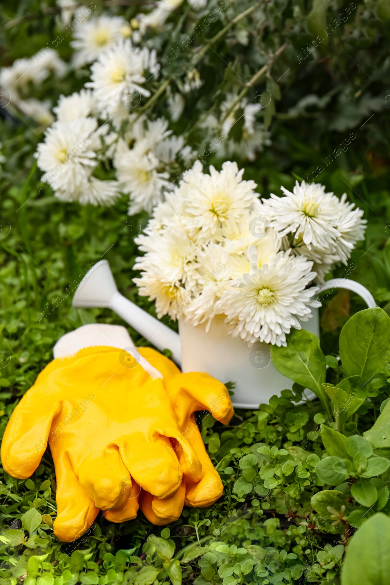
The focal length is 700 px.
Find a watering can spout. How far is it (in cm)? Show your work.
Location: (124, 307)
Edge pixels: (83, 277), (180, 354)
Span in pixels = sqrt((180 - 83)^2 + (354 - 277)^2) = 124 px
Physical span ≈ 12.4 cm
Distance = focal length * physical span / span in pixels = 700 * 12.4 / 124 = 70.0 cm
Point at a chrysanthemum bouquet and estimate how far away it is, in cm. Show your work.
Location: (243, 251)
Edge pixels: (136, 264), (362, 237)
Span in pixels = sqrt((362 - 136)^2 + (264 - 237)^2) = 228 px
Physical span ≈ 20.7 cm
Distance = focal length * physical span / span in pixels = 700 * 20.7 / 228 = 63.6 cm
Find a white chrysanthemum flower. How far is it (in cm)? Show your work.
Location: (269, 298)
Edge pixels: (232, 332), (311, 262)
Span in pixels = sqrt((311 - 232)^2 + (332 - 262)^2) = 106 px
Physical span ≈ 9.2 cm
Distance = focal length * physical span / span in pixels = 700 * 9.2 / 106 = 60.8 cm
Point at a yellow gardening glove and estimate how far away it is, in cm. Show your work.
Location: (185, 409)
Edge pixels: (174, 519), (190, 374)
Span in pixels = sqrt((190 - 174)^2 + (519 - 374)^2) = 146 px
Physical span ≈ 12.9 cm
Distance = focal length * physical span / span in pixels = 700 * 12.9 / 146 = 61.8 cm
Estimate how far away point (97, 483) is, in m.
0.557
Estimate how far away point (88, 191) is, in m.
0.800
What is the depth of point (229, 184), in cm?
66.4
